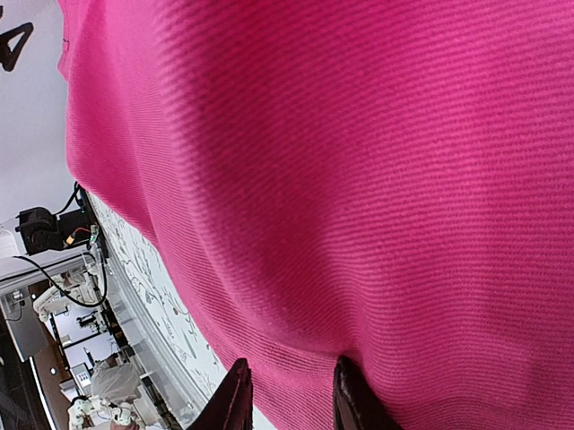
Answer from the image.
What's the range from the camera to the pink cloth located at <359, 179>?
6.6 cm.
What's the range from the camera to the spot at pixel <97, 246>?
52.8 cm.
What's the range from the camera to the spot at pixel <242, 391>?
7.6 cm.
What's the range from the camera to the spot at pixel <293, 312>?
8.3 cm.
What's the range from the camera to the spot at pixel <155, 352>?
38.2 cm.
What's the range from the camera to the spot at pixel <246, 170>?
6.7 cm.
